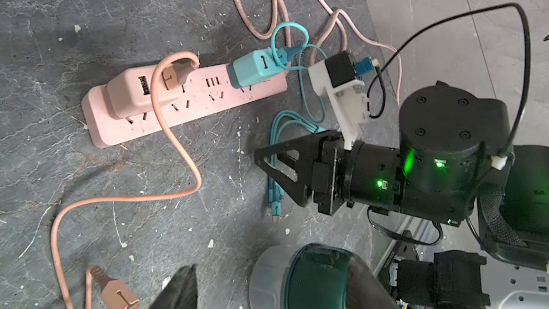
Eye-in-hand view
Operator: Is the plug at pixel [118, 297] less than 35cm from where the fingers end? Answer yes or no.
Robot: Yes
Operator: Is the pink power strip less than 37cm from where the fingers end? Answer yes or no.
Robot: Yes
